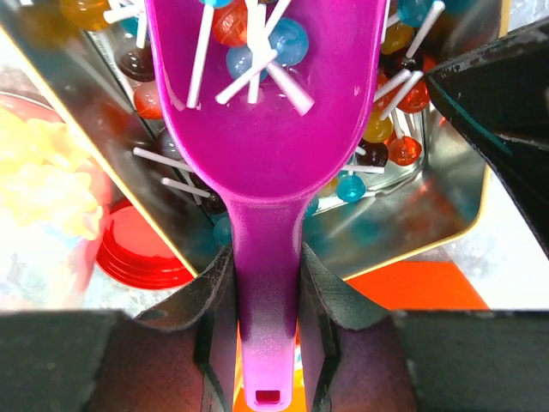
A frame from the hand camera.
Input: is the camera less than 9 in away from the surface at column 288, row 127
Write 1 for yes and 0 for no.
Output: 1
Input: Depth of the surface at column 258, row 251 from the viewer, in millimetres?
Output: 106 mm
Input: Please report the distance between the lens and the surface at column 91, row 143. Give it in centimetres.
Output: 10.3 cm
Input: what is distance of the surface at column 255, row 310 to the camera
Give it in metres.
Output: 0.115 m
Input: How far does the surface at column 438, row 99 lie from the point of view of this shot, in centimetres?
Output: 11.7 cm
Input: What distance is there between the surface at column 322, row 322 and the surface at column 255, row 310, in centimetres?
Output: 4.5 cm
